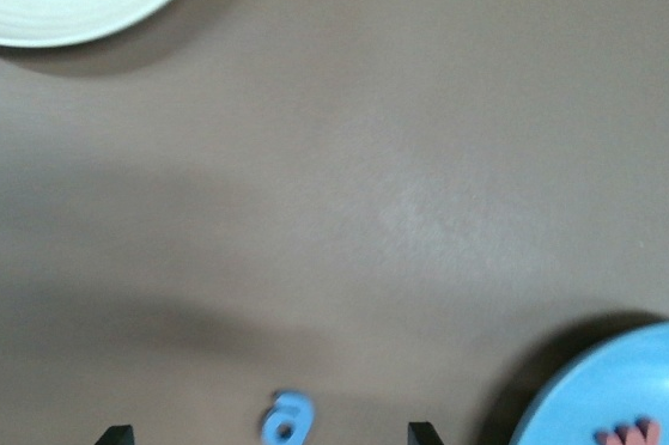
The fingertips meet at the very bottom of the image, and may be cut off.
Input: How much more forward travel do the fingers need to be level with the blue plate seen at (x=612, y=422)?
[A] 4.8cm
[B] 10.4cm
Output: B
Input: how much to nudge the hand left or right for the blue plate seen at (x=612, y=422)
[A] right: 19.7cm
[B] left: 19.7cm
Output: A
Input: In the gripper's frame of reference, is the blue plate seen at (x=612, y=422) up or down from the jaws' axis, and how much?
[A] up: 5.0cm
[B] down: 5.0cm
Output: B
